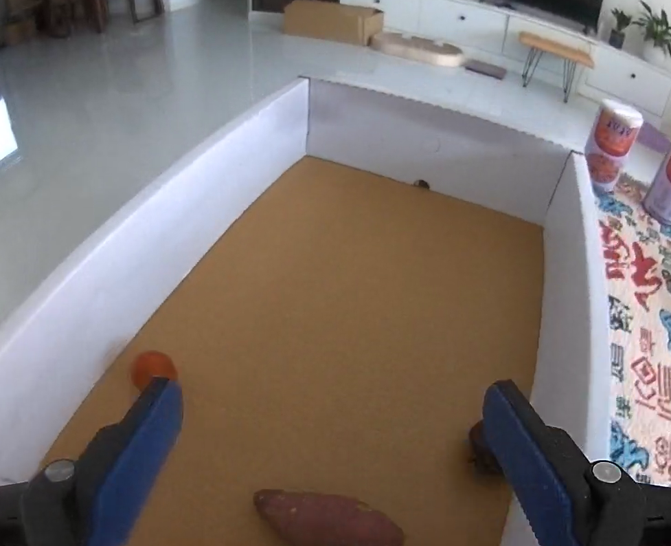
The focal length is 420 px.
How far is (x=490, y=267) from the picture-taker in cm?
37.2

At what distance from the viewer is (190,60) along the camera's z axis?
231.7cm

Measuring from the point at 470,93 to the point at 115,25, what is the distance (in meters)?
3.368

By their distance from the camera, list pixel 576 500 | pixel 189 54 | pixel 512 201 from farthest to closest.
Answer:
pixel 189 54
pixel 512 201
pixel 576 500

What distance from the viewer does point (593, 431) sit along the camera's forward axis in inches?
6.49

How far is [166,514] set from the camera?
0.694 feet

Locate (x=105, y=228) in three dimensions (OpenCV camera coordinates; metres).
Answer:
(-0.148, -0.028, 0.243)

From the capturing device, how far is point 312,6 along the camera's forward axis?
2451 millimetres

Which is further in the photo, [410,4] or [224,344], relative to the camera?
[410,4]

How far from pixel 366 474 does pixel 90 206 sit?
1425 millimetres

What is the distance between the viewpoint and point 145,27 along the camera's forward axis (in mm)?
2976

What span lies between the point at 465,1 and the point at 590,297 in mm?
2821

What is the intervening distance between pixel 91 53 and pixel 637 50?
3.934 meters

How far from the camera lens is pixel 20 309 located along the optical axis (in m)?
0.193

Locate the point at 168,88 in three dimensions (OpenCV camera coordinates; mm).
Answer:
(-897, -991, 2005)

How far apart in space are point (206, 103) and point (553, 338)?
196.8cm

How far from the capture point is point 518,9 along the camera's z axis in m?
2.238

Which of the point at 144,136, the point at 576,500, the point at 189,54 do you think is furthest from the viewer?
the point at 189,54

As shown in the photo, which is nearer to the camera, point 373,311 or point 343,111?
point 373,311

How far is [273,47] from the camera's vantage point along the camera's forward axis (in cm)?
245.0

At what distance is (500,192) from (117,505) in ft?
1.418

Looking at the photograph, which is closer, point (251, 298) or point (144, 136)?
point (251, 298)

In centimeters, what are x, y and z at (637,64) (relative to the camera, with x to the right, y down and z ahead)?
(196.2, -133.6, 197.8)
